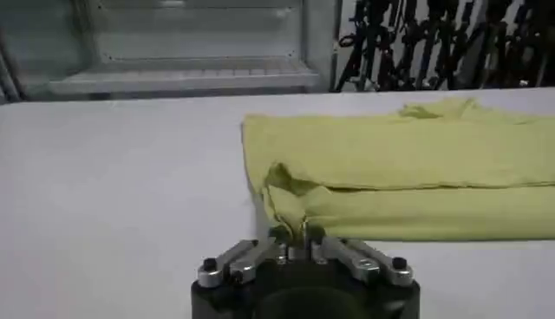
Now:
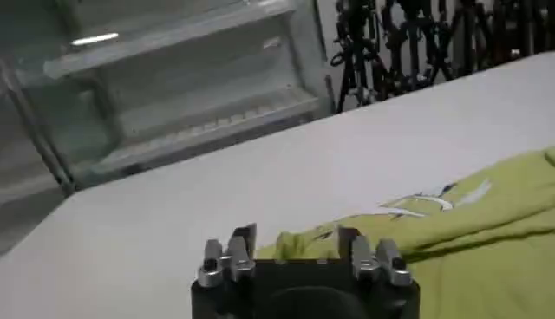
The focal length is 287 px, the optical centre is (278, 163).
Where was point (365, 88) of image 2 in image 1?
[368, 79]
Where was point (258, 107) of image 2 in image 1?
[252, 67]
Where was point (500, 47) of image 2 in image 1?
[511, 74]
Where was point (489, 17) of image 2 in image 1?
[507, 41]
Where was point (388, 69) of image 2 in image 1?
[395, 65]
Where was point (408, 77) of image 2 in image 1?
[413, 79]
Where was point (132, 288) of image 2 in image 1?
[26, 234]
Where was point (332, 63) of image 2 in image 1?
[341, 43]
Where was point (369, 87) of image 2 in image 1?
[373, 78]
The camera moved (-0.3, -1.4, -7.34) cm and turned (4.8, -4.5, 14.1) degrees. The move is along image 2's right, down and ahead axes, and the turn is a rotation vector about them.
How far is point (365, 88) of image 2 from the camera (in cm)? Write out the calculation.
In image 1: (368, 79)
Lens distortion: small
With the camera's turn undone = (368, 79) rotated by (-4.8, 4.5, -14.1) degrees = (370, 81)
Parallax in y = 81 - 88 = -7 px, too small to triangulate
Depth: about 122.8 cm
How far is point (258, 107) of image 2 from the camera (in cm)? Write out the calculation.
In image 1: (252, 67)
Lens distortion: small
With the camera's turn undone = (252, 67) rotated by (-4.8, 4.5, -14.1) degrees = (256, 100)
Parallax in y = 100 - 107 = -7 px, too small to triangulate
Depth: about 124.1 cm
